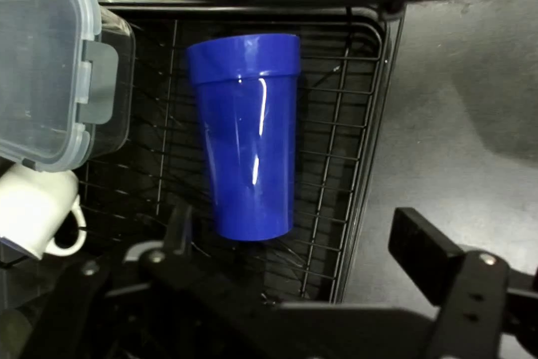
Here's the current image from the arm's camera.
The real width of the blue cup at pixel <248, 139> is roughly 0.07 m.
distance from the blue cup at pixel <248, 139> to the tilted white mug at pixel <30, 204> is roughly 0.25 m
Measured along its longest side, the blue cup at pixel <248, 139> is about 0.15 m.
Of the tilted white mug at pixel <30, 204> and the grey-clipped lid at pixel <24, 80>, nearest the camera position is the grey-clipped lid.
